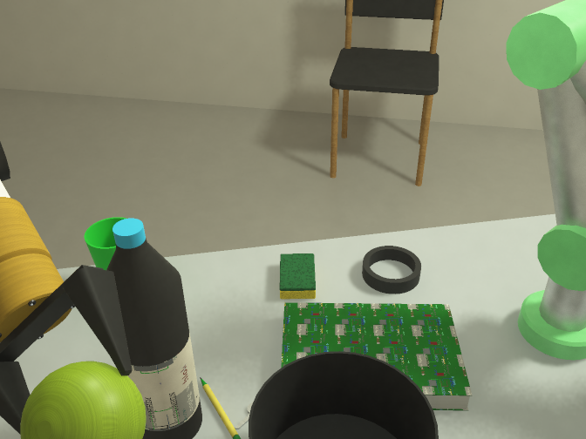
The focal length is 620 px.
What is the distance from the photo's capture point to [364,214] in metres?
2.56

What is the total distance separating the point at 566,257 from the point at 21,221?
0.65 meters

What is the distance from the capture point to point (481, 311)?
95.4 centimetres

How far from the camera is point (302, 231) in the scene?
2476mm

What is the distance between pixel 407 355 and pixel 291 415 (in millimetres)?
182

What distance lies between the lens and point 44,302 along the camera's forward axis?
1.338 ft

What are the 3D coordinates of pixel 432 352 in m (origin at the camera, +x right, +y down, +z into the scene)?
(0.191, 0.181, 0.847)

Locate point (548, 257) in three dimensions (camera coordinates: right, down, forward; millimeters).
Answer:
(336, 50, 820)

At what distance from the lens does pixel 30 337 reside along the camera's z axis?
0.42m

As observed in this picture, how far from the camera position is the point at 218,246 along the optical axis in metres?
2.40

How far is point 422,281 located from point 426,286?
0.01 metres

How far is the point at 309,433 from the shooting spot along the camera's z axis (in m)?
0.78

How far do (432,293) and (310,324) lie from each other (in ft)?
0.72

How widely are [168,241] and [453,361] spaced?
174.8cm

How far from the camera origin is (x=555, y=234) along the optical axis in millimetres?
797

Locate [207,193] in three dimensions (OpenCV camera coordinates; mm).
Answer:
(-375, -112, 2705)

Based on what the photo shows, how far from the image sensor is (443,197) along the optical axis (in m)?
2.66

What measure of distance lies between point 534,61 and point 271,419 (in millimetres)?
523
